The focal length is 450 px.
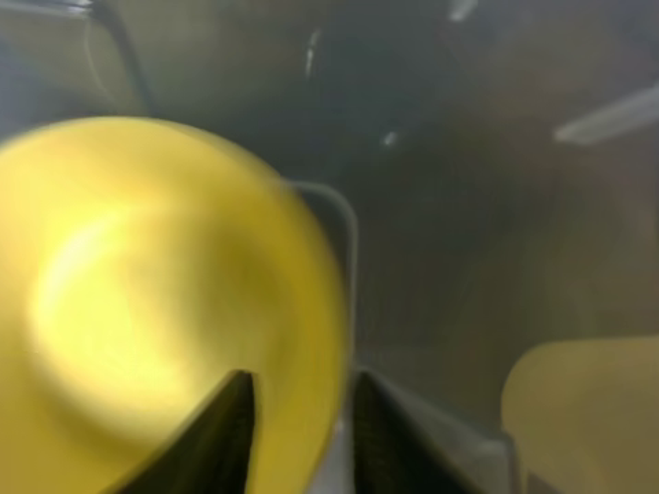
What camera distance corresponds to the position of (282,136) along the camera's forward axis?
0.195m

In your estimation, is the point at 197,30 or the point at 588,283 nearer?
the point at 197,30

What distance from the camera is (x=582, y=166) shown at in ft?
0.765

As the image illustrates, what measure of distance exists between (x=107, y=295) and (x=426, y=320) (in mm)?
133

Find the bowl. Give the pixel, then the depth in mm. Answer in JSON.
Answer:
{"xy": [98, 302], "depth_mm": 124}

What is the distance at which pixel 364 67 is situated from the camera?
0.209 metres

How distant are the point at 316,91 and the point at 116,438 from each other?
0.158 m

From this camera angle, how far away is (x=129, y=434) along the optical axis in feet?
0.412

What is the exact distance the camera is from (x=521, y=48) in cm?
23.3

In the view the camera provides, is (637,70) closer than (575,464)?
No

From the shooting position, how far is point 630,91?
24.7 cm

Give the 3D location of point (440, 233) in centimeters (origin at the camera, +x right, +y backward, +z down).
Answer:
(5.0, -20.8, -0.6)

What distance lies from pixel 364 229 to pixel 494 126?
0.086 metres

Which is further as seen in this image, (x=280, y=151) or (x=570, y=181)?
(x=570, y=181)

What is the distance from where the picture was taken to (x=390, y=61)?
8.40 inches

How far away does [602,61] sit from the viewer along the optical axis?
0.245 m

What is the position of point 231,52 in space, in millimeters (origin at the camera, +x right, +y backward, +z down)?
(-44, -194, -86)

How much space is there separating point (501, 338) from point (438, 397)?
1.61 inches
